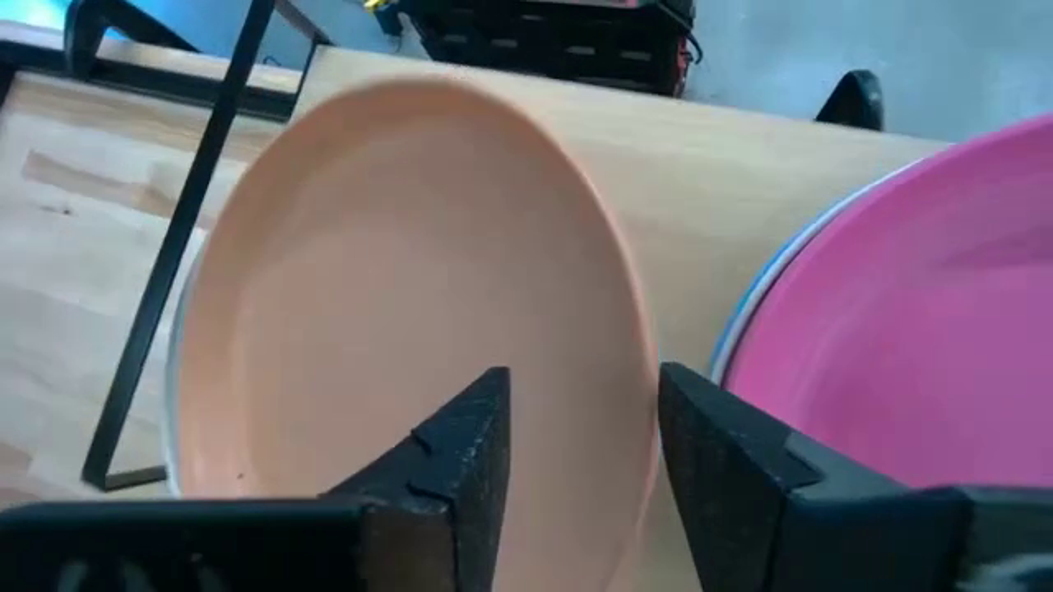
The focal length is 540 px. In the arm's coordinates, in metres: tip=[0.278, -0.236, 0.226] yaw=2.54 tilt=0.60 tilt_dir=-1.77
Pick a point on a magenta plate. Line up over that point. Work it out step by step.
Magenta plate: at (922, 331)
Spot straight below the gripper: (649, 394)
Offset right in the picture ≈ 0.087 m
Offset up in the picture ≈ 0.018 m
Picture right, in the arm's axes = (cos(yaw), sin(yaw)) = (cos(2.54), sin(2.54)) = (-0.824, 0.566)
Picture up, in the arm's axes = (-sin(yaw), cos(yaw)) = (-0.566, -0.824)
Move = offset right × picture right + offset up × picture up = 0.087 × (-0.824, 0.566) + 0.018 × (-0.566, -0.824) = (-0.082, 0.034) m
Target = tip + move = (0.278, -0.236) + (-0.082, 0.034) = (0.196, -0.202) m
Distance to move = √((-0.082)² + 0.034²) = 0.089 m
Lined up to begin with (within 0.02 m)? 0.089 ≥ 0.02, so no
